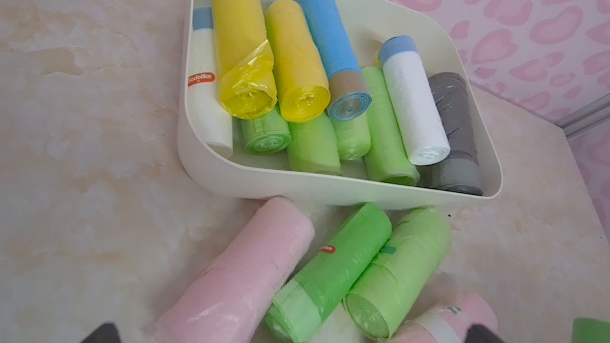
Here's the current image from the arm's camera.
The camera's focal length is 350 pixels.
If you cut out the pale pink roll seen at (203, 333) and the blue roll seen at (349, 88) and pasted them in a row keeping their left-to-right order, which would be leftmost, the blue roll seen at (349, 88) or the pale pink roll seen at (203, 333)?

The pale pink roll

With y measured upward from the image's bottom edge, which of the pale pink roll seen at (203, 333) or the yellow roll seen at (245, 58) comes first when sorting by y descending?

The yellow roll

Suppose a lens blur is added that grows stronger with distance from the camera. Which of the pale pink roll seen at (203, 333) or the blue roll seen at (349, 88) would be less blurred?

The pale pink roll

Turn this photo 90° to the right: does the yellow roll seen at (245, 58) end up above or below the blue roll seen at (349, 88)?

Above

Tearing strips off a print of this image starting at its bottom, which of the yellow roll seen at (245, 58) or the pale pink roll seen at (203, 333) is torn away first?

The pale pink roll

